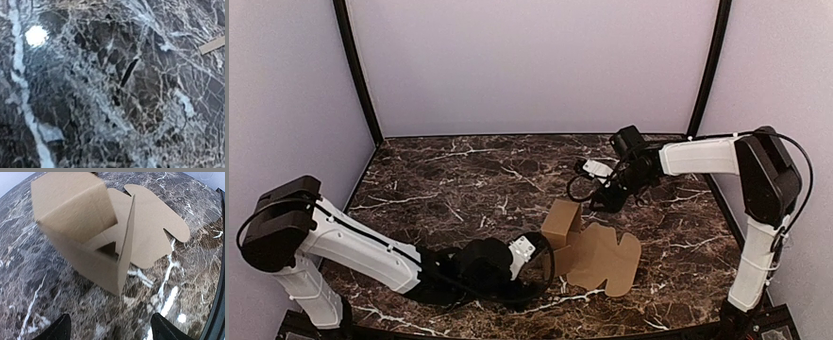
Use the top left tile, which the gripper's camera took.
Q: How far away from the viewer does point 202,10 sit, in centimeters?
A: 16.1 centimeters
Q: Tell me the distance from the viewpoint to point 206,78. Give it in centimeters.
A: 15.0 centimeters
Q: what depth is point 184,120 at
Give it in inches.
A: 5.7 inches
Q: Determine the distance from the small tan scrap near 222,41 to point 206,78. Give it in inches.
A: 0.9 inches
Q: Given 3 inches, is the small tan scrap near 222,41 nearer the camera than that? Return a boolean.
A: False
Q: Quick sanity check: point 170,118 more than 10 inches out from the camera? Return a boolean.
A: False
